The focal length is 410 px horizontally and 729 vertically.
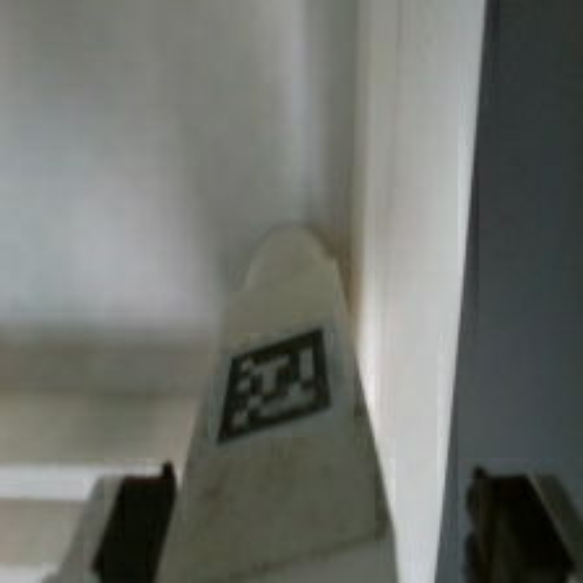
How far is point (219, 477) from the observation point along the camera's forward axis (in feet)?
0.217

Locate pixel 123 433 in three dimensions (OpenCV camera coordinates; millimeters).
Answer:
(-51, 25, 123)

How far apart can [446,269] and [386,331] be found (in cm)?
1.8

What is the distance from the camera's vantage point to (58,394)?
0.444 feet

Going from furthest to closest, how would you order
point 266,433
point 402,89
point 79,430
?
1. point 79,430
2. point 402,89
3. point 266,433

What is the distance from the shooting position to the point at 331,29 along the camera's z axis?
125 millimetres

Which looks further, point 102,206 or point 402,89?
point 102,206

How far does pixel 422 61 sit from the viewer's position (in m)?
0.099

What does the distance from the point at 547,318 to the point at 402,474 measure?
0.215 ft

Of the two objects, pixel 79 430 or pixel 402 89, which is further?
pixel 79 430

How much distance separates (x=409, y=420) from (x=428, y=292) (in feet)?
0.074

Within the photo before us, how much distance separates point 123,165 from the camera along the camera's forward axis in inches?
5.08

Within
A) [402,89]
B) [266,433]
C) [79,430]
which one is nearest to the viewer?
[266,433]

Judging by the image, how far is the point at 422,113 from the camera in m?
0.102

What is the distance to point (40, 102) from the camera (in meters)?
0.126

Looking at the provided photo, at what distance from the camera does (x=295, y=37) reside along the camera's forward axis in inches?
4.93

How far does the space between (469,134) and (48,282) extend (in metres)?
0.126

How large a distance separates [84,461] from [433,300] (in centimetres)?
9.9

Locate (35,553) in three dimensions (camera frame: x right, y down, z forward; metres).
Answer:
(-0.076, 0.044, 0.120)

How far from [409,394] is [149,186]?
0.087 meters

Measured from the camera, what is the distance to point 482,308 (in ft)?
0.473

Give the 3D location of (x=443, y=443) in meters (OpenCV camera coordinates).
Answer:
(0.043, 0.026, 0.120)

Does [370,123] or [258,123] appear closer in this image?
[370,123]
